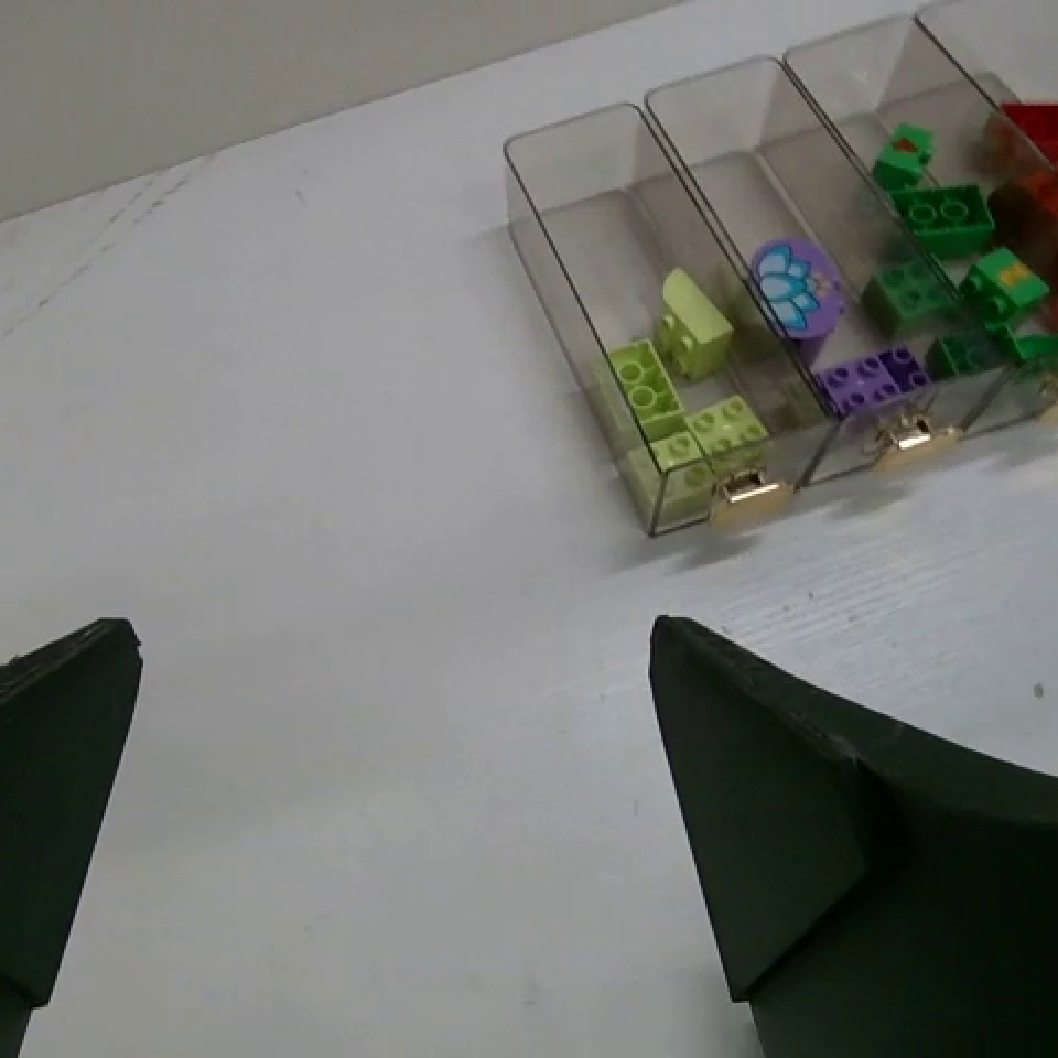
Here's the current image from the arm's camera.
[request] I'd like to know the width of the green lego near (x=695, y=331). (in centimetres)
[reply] Looks like 3.2 cm.
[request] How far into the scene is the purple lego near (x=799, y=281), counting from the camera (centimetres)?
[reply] Around 43.3 cm.
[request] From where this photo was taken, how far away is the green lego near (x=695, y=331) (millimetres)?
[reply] Depth: 431 mm.
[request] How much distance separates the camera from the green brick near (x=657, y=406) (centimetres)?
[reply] Roughly 43.5 cm.
